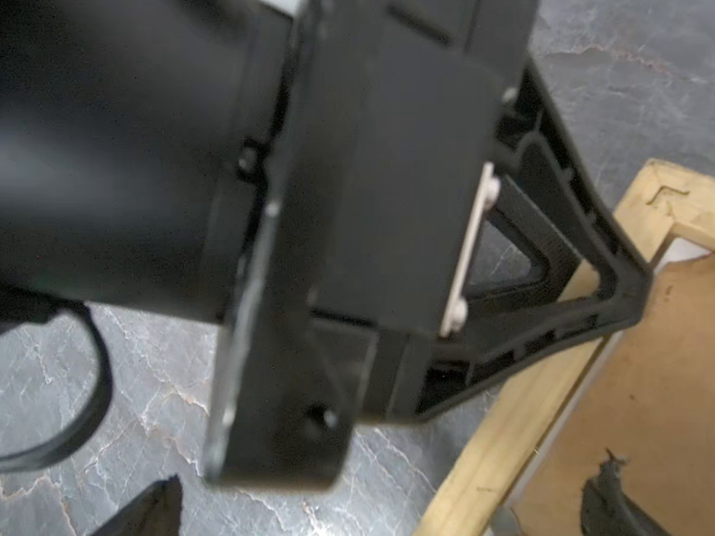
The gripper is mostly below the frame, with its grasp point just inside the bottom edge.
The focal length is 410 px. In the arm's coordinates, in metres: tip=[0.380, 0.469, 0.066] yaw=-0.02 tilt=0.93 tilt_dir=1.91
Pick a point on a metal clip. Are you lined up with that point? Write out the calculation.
Metal clip: pixel (506, 528)
Where the gripper would land if lowered straight down: (433, 487)
Offset right in the picture: about 0.024 m
Offset up in the picture: about -0.008 m
Picture right, in the arm's axes = (cos(yaw), sin(yaw)) = (cos(-0.02), sin(-0.02)) = (1.000, -0.020)
Picture up, in the arm's axes = (-sin(yaw), cos(yaw)) = (0.020, 1.000)
Move = offset right * picture right + offset up * picture up = 0.024 * (1.000, -0.020) + (-0.008) * (0.020, 1.000) = (0.024, -0.008) m
Target = tip + move = (0.380, 0.469) + (0.024, -0.008) = (0.404, 0.461) m
Distance to move = sqrt(0.024^2 + (-0.008)^2) = 0.025 m
Lined up (within 0.02 m)? 0.025 >= 0.02, so no
